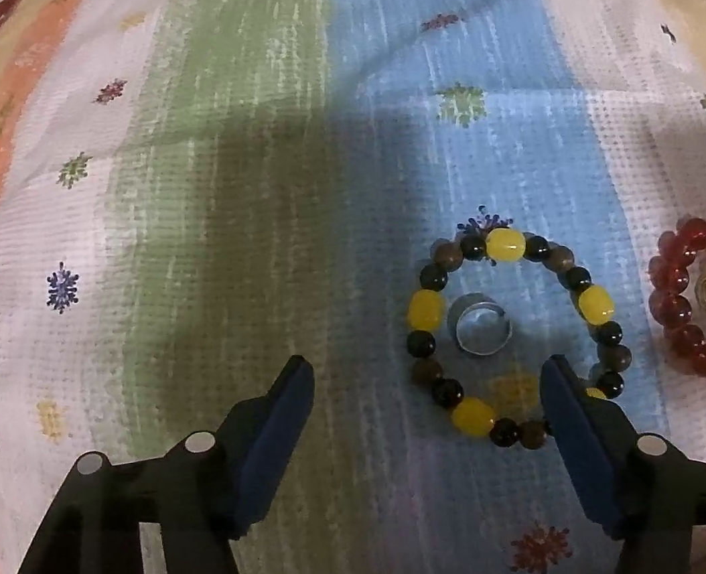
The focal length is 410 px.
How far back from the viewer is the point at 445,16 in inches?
6.79

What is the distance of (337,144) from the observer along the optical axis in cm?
15.9

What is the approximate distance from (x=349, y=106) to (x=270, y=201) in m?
0.053

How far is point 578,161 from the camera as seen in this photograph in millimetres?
144

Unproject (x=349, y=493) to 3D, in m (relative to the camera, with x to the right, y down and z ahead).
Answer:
(-0.003, 0.067, 0.123)

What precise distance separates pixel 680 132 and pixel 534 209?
96 mm

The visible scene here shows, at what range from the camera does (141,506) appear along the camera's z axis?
68mm

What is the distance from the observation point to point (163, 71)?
0.184 metres

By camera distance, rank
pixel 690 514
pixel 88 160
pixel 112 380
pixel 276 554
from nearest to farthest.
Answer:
pixel 690 514 → pixel 276 554 → pixel 112 380 → pixel 88 160

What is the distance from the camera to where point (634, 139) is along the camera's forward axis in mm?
142

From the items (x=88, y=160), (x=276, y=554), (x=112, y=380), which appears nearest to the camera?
(x=276, y=554)

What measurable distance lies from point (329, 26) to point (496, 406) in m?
0.190

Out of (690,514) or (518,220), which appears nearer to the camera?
(690,514)

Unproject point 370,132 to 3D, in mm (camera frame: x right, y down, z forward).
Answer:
(6, -62, 158)

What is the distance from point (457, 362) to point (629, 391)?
0.065 m

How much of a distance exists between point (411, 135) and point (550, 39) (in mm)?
95

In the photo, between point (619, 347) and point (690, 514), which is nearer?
point (690, 514)

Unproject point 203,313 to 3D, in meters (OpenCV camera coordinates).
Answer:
(-0.056, 0.010, 0.145)

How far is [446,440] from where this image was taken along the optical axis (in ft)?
0.412

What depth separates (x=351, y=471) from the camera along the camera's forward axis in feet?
0.411

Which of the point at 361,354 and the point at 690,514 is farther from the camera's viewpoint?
the point at 361,354

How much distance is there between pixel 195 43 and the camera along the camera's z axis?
18.7 centimetres

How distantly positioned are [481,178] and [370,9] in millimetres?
117
